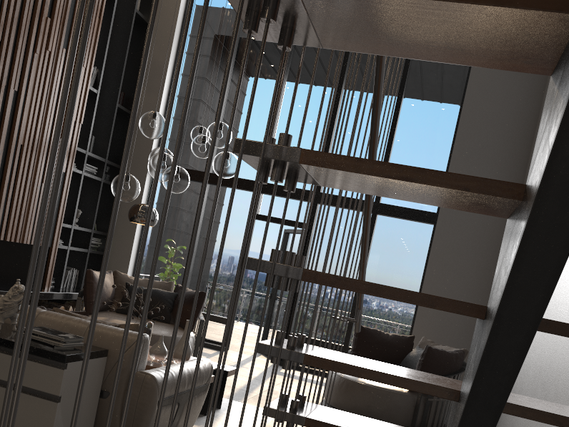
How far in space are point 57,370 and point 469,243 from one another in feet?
21.0

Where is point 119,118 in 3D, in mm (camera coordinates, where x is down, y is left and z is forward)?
(-1402, 2483, 9691)

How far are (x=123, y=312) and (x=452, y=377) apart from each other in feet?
12.7

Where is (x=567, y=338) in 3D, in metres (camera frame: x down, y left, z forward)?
(0.69, -1.58, 3.43)

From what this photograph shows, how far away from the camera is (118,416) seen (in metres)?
3.32

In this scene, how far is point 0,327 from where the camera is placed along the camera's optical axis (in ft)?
10.6

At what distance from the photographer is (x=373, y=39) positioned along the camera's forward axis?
116 cm

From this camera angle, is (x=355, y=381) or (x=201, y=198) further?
(x=355, y=381)

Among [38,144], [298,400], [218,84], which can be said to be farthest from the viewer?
[218,84]

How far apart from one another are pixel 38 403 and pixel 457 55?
8.68 feet

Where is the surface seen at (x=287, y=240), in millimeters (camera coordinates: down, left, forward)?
(426, -50, 9725)

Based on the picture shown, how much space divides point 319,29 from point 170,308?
262 inches

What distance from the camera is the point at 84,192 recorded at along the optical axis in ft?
30.1

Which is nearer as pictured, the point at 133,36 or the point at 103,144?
the point at 103,144

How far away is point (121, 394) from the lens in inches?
130

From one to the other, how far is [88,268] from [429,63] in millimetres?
5753

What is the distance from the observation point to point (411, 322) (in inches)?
337

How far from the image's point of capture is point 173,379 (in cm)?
352

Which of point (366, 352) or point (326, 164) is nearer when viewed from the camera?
point (326, 164)

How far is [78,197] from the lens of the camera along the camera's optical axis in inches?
339

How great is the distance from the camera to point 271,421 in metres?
5.30

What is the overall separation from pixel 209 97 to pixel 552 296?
6665 millimetres

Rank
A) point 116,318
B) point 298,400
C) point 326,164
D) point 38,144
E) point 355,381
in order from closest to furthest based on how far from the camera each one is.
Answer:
point 326,164 → point 298,400 → point 355,381 → point 116,318 → point 38,144
